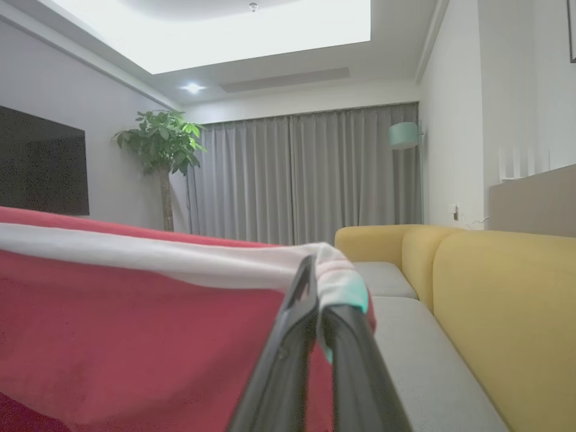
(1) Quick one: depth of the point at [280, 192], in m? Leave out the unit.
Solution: 3.89
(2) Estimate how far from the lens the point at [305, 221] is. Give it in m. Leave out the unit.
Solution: 3.80
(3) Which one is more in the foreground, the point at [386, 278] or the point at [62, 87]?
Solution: point at [386, 278]
